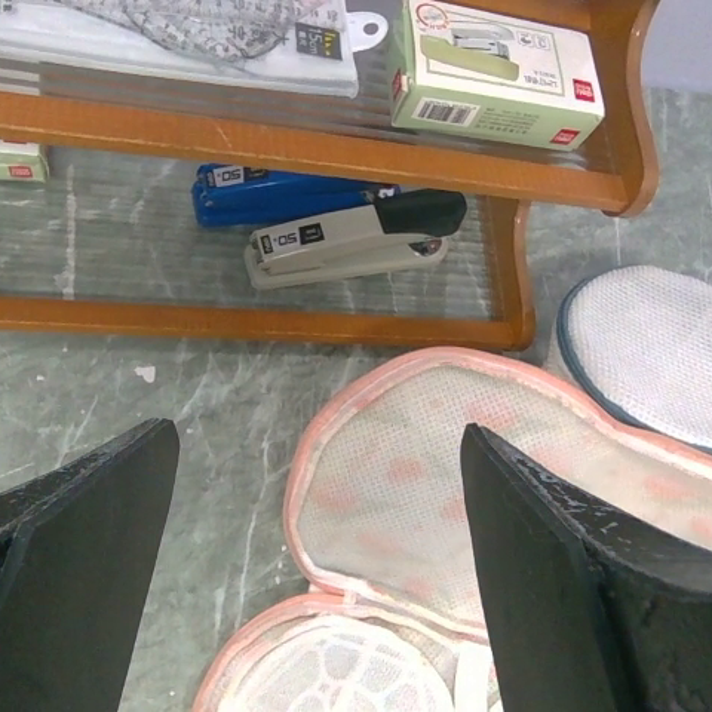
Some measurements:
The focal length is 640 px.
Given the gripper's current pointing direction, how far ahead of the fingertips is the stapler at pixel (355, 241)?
24.3 centimetres
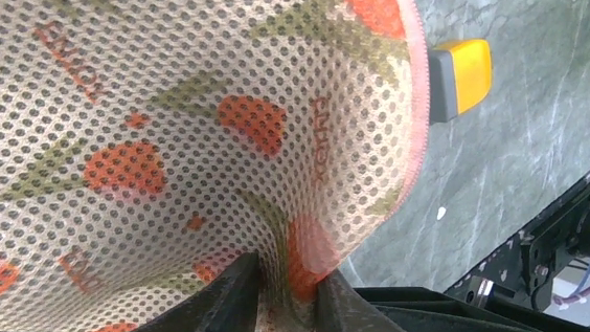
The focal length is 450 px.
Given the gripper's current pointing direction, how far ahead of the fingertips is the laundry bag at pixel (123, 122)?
1.5 centimetres
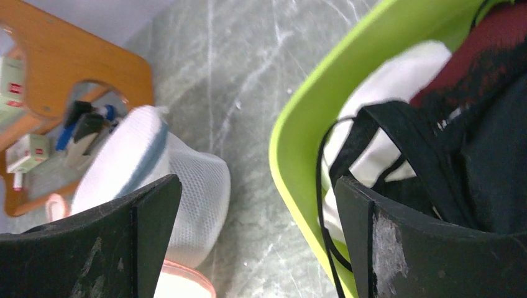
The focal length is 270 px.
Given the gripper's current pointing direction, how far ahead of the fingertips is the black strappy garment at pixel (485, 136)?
2.1 centimetres
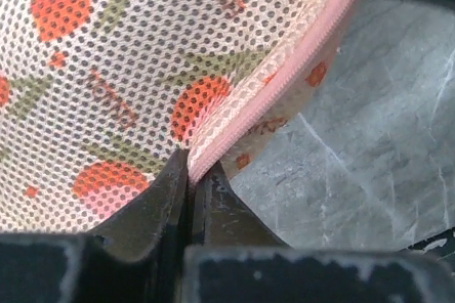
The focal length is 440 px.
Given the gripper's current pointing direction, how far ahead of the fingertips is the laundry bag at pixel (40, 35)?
3.1 centimetres
